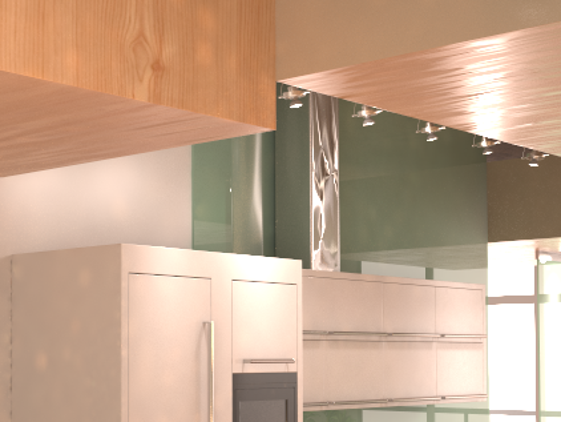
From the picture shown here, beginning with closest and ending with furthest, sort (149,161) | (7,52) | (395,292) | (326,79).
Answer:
(7,52) < (326,79) < (149,161) < (395,292)

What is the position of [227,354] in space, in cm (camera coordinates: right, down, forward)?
(-23, 64, 519)

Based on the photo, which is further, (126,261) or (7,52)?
(126,261)

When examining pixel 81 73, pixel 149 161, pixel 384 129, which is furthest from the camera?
pixel 384 129

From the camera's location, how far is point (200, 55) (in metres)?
3.94

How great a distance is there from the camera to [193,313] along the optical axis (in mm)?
5045

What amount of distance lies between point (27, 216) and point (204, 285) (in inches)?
35.1

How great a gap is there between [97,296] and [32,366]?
20.3 inches

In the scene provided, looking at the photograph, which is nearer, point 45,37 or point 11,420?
point 45,37

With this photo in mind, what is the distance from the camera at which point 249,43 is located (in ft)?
13.6

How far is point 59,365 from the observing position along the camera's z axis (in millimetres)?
4933

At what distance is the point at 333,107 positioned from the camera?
666 cm

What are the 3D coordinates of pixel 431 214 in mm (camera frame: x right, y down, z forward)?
(995, 33, 7926)

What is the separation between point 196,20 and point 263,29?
13.8 inches

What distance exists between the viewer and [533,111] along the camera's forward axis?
484 cm

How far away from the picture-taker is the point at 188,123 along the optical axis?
4.07m

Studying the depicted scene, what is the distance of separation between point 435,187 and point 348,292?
1.74 m

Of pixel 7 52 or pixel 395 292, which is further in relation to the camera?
pixel 395 292

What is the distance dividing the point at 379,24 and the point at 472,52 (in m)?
0.32

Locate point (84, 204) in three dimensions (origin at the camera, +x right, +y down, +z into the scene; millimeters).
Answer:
(-935, -33, 5567)

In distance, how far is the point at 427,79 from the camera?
14.0ft

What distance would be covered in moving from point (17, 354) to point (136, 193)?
112 cm

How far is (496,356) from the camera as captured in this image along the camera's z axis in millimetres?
13264
